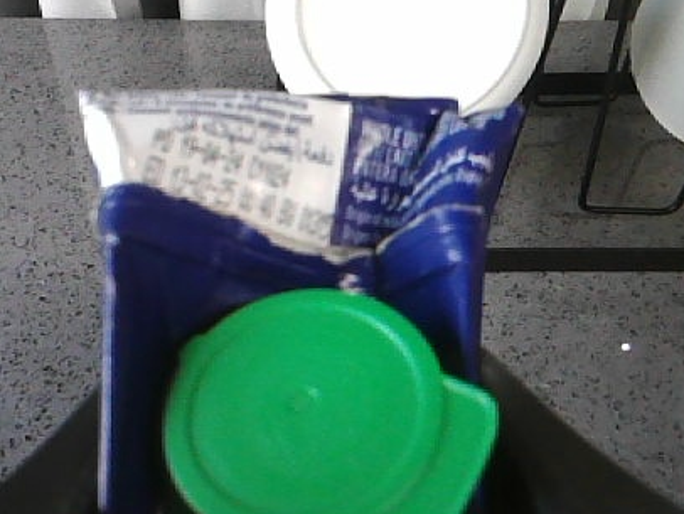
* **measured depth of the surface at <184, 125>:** 0.092 m
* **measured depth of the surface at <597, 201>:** 0.387 m
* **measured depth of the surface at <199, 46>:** 0.472 m
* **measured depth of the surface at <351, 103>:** 0.096 m
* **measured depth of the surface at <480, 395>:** 0.089 m
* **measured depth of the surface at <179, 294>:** 0.090 m
